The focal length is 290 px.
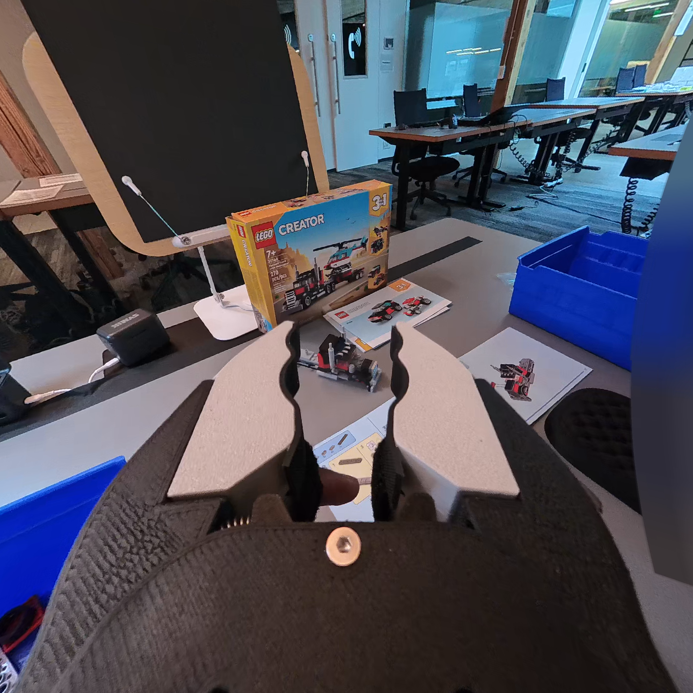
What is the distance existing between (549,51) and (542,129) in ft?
12.52

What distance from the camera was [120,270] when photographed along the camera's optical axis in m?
2.18

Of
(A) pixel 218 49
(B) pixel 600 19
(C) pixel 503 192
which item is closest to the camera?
(A) pixel 218 49

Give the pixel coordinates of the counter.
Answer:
(112, 423)

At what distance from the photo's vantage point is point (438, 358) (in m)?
0.10

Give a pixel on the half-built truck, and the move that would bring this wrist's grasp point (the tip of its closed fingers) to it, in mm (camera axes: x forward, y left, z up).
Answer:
(343, 362), offset (240, 3, -30)

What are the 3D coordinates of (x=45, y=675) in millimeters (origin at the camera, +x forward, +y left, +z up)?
(40, 41, -45)

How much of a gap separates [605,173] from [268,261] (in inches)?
210.92

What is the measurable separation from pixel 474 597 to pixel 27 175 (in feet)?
9.13

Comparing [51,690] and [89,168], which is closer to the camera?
[51,690]

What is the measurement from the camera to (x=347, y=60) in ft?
13.24

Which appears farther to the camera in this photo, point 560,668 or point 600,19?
point 600,19

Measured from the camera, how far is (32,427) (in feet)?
1.23

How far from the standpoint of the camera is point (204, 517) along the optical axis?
0.06m

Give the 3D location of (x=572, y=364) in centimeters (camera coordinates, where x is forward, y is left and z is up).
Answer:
(41.1, -31.9, -2.5)

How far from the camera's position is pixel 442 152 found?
216.9 cm

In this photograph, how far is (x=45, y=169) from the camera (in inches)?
69.58

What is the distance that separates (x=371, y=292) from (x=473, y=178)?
314.1 cm

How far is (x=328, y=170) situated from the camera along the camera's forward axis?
15.568ft
